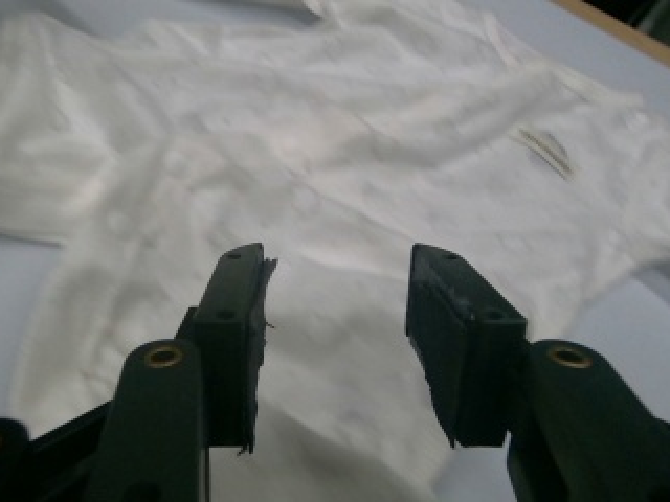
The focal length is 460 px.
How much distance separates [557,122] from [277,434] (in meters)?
0.262

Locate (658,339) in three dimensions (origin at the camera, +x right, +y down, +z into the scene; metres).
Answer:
(0.145, 0.040, 0.216)

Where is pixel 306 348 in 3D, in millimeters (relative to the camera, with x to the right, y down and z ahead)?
(-11, 36, 170)

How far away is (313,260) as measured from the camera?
0.632ft

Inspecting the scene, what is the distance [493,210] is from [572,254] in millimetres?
43

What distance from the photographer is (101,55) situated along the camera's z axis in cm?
23.7

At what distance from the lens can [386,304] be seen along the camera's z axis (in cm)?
18.8

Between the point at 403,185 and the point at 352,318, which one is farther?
the point at 403,185

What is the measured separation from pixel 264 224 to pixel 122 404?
0.140 m

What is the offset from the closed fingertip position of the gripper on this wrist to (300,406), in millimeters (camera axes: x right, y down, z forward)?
(-12, 48, 45)

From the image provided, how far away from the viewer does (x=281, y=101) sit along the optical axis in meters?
0.235

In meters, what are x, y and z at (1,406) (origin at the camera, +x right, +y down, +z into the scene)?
(-0.107, 0.050, 0.136)

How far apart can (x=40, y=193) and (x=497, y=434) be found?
0.622ft

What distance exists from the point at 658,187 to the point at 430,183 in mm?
150

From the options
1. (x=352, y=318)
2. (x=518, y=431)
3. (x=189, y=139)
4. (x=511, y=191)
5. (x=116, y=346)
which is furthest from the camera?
(x=511, y=191)

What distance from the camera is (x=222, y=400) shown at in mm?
74

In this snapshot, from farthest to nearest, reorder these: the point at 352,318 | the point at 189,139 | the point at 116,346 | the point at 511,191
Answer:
1. the point at 511,191
2. the point at 189,139
3. the point at 352,318
4. the point at 116,346

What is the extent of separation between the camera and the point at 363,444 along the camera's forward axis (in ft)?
0.512

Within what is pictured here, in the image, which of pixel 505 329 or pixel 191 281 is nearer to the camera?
pixel 505 329

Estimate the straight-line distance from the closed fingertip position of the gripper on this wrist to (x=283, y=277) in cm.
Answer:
7.4

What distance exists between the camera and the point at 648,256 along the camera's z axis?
0.807 feet

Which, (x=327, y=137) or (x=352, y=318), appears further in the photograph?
(x=327, y=137)

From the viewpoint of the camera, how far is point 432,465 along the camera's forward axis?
158mm

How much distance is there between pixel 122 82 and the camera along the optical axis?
0.227 metres

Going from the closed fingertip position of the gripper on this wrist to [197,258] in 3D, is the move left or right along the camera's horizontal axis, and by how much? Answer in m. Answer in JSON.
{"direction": "left", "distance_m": 0.054}

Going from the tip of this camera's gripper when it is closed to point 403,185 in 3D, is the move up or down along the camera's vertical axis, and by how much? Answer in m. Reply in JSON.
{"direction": "up", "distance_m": 0.040}

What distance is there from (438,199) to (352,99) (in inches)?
3.02
